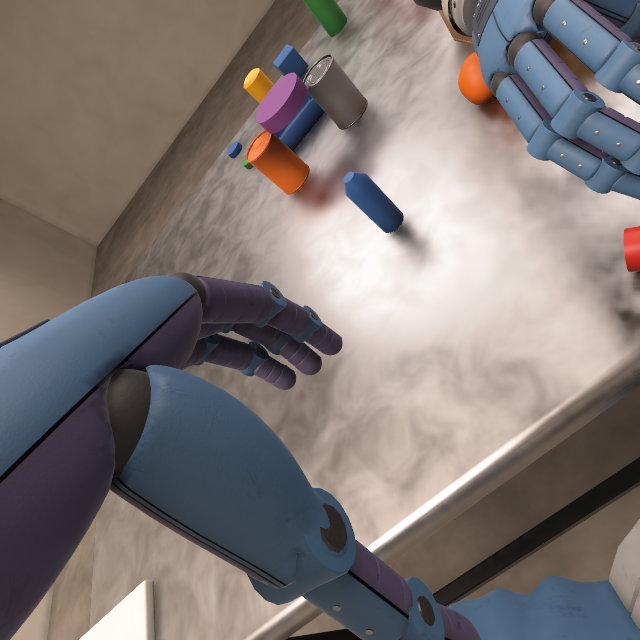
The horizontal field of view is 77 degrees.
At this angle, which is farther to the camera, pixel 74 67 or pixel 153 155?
pixel 153 155

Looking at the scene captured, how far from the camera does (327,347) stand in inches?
8.60

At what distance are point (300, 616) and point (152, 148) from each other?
5.550 m

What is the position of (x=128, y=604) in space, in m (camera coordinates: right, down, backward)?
(-0.246, 0.366, -0.521)

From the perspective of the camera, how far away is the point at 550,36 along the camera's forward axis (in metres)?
0.219

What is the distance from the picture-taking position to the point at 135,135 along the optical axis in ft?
15.799

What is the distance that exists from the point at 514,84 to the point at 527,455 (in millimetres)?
254

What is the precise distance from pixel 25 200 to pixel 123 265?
180.6 centimetres

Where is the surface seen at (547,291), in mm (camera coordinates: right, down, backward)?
(190, -24, -339)

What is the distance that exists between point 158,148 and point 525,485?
5328mm

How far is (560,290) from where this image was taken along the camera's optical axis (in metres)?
0.332

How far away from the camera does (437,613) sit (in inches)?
4.51

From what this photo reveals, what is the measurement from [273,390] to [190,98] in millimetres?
5241

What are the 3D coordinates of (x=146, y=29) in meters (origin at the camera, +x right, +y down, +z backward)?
(-1.822, -3.051, -4.253)

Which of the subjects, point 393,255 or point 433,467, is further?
point 393,255

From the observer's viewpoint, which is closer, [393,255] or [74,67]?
[393,255]

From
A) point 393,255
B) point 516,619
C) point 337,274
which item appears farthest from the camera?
point 337,274

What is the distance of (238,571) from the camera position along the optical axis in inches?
17.34

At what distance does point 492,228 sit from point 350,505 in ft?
0.988

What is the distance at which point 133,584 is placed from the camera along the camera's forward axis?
55.6 centimetres

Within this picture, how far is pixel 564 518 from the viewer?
757 millimetres

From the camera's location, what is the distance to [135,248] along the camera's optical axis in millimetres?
4200

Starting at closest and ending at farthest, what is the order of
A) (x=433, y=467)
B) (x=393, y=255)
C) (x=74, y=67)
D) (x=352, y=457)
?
(x=433, y=467), (x=352, y=457), (x=393, y=255), (x=74, y=67)
